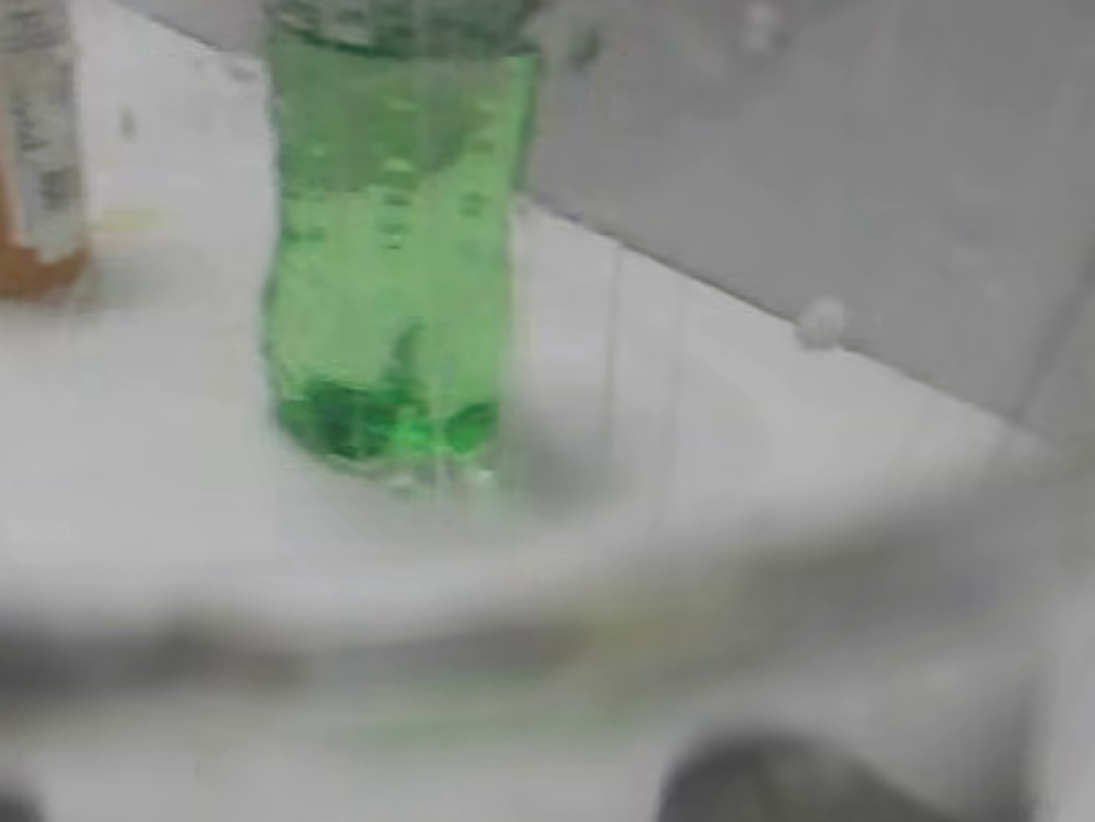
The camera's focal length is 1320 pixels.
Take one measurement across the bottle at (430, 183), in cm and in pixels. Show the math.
Physical size: about 5.0 cm
Opposite edges: (280, 182), (518, 184)
Size in pixels = sqrt((518 - 280)^2 + (184 - 182)^2) = 238 px
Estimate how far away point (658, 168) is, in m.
0.41
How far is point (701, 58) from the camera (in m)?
0.38
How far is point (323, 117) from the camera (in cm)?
26.2
